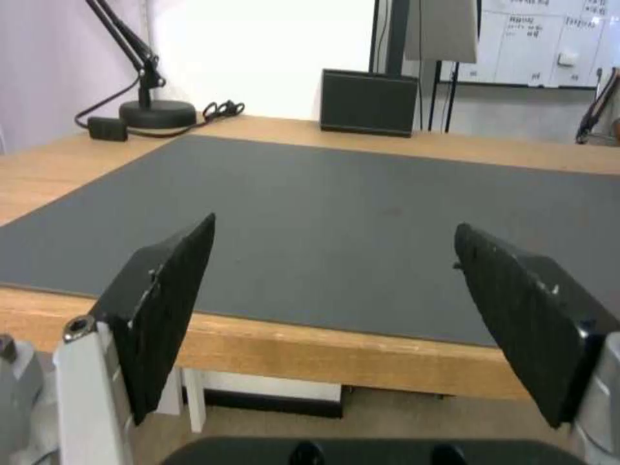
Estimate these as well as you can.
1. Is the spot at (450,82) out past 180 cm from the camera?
yes
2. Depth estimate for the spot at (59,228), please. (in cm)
Measured from the camera, the spot at (59,228) is 26.9 cm away.
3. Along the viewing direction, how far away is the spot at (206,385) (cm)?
The z-distance from the camera to the spot at (206,385) is 112.3 cm.
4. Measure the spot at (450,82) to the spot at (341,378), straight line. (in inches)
The distance from the spot at (450,82) to the spot at (341,378) is 113.0 in.
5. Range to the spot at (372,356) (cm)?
The spot at (372,356) is at a depth of 20.4 cm.
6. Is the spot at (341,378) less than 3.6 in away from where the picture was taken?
no
